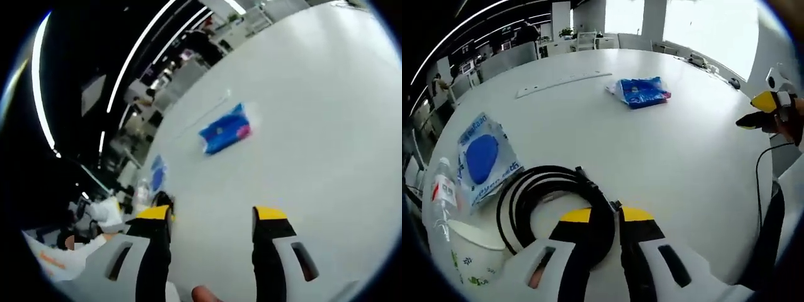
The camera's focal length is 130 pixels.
Prompt: For this photo, is the point at (691, 177) or the blue tissue pack near (642, 92) closer to the camera?
Response: point at (691, 177)

Prompt: Pick the farther one: the white bench near (678, 151) or the long white power strip near (561, 82).
Response: long white power strip

Prompt: Distance of the point at (537, 115) from the lens? Use centimeters. Just the number.
Response: 21.8

Prompt: Camera-to-point at (569, 158) range? Use centimeters. Just the number.
Response: 16.1

Prompt: Need depth of the point at (540, 135) from the camera. Use centimeters. Just the number.
Response: 18.7

Prompt: Is the point at (531, 188) at less than 5.5 centimetres from the camera?
Response: No.

Prompt: depth of the point at (652, 174)
Use centimeters. Just the number.
Response: 15.1

Prompt: Please report the distance between the lens and the point at (618, 58). Use centimeters. Just the number.
Response: 53.7

